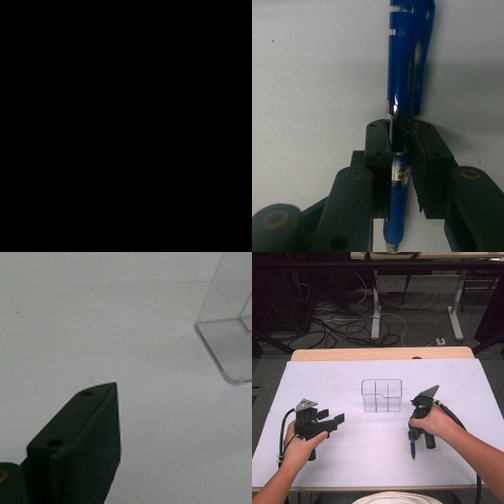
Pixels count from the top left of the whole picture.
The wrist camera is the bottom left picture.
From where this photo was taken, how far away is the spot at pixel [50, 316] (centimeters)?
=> 23.5 cm
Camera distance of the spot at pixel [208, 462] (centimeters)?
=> 18.2 cm
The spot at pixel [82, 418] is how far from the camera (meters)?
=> 0.086 m
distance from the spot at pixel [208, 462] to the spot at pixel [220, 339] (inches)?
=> 3.3 in
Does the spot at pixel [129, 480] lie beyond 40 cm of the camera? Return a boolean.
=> false
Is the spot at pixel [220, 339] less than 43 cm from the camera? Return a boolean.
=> true
